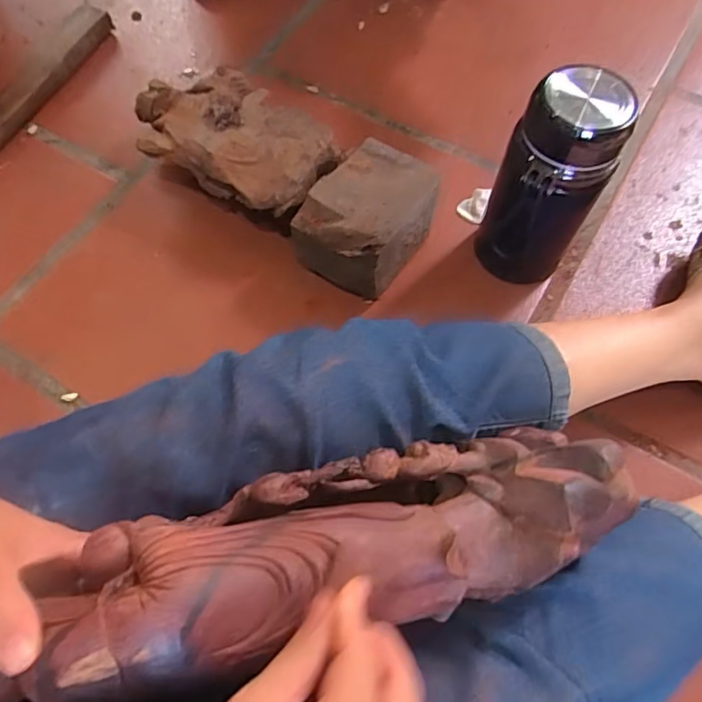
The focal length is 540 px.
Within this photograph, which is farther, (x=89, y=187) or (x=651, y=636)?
(x=89, y=187)

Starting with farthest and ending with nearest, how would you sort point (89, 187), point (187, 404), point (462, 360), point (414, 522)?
point (89, 187) > point (462, 360) > point (187, 404) > point (414, 522)

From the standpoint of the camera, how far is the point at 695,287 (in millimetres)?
511

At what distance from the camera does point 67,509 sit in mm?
319

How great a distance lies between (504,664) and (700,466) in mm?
322

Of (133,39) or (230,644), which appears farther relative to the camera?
(133,39)

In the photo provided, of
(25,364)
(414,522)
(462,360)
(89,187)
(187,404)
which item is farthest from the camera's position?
(89,187)

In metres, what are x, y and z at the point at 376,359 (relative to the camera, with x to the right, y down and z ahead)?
(0.018, 0.006, 0.374)

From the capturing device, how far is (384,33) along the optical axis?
2.655ft

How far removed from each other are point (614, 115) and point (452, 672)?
1.433 ft

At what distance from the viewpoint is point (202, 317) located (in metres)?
0.613

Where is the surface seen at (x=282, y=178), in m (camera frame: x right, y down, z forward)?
(-0.073, -0.183, 0.576)

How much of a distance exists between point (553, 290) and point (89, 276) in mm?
530

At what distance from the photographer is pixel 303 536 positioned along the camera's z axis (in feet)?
0.940

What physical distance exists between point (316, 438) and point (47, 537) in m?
0.158

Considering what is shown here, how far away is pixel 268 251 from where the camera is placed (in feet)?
2.075

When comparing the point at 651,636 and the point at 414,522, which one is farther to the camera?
the point at 651,636

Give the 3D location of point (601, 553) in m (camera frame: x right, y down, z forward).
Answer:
(0.178, 0.144, 0.386)

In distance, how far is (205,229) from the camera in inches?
25.82

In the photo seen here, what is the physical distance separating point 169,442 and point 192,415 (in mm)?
22

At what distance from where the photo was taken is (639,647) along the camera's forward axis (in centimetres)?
36.0

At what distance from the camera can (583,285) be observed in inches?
24.21

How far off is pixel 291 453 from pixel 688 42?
846 millimetres
